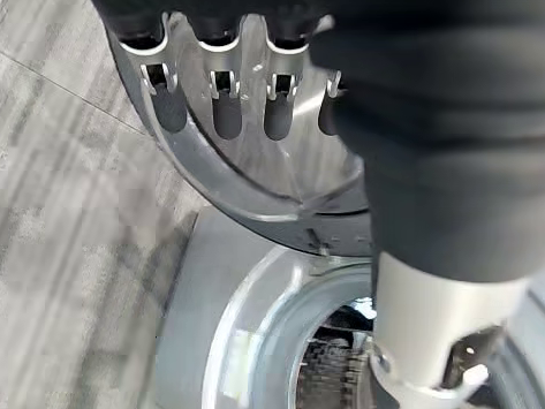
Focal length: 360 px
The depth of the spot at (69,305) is 57.5 centimeters.
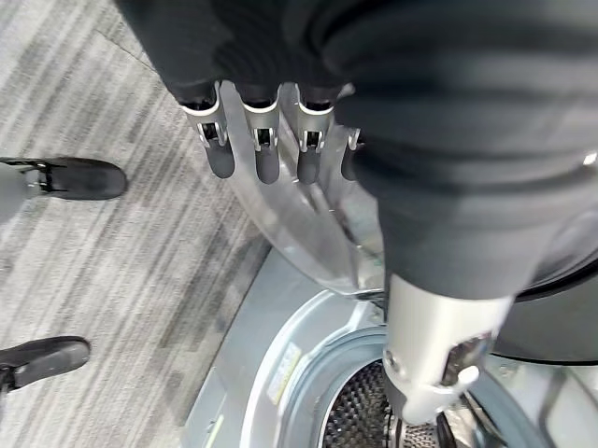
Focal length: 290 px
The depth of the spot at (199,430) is 59.5 centimeters.
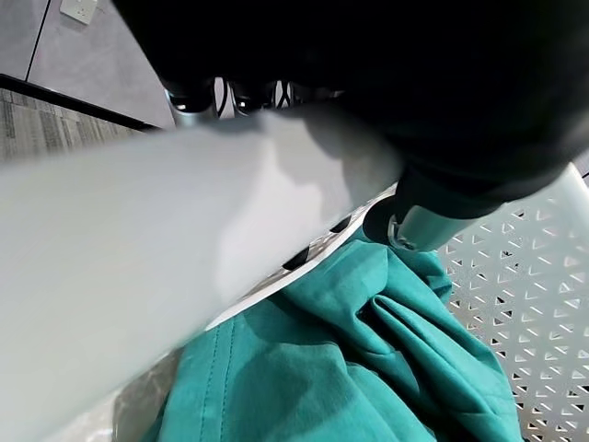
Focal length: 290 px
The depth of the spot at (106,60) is 93.9 centimeters.
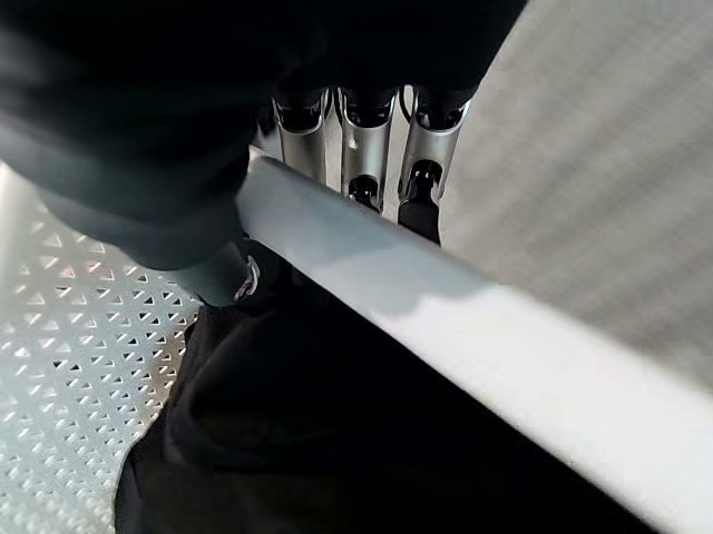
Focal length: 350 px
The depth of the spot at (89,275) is 15.5 centimeters.
